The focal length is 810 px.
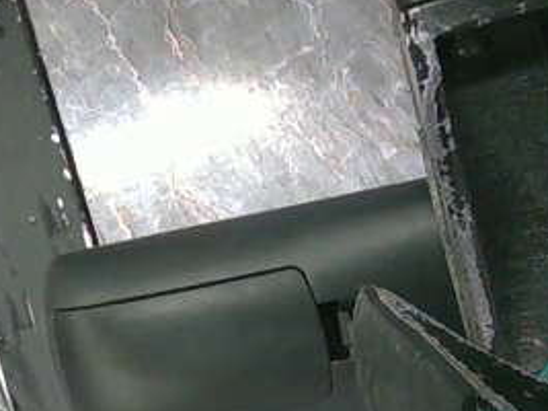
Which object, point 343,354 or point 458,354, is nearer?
point 458,354

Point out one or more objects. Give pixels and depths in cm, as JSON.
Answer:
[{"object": "remote", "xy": [206, 340], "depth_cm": 16.0}]

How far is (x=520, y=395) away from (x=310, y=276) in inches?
2.56

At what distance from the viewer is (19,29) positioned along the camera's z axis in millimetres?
384

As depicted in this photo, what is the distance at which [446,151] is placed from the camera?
134 mm

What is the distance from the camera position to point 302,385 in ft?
0.525

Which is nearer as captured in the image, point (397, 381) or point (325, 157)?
point (397, 381)

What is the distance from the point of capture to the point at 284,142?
1.206ft

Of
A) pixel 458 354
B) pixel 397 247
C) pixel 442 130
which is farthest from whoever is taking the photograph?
pixel 397 247

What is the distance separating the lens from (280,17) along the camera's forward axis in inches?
14.63

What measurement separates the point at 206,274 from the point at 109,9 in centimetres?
25.4

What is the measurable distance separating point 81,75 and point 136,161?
5.1 cm

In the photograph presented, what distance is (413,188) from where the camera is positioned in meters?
0.165

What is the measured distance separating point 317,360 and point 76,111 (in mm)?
255

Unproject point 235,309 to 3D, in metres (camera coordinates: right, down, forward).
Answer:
(-0.008, 0.020, 0.159)

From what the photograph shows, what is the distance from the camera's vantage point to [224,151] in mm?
370

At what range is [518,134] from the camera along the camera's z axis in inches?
5.56

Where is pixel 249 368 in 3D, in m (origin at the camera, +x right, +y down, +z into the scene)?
(-0.005, 0.032, 0.160)
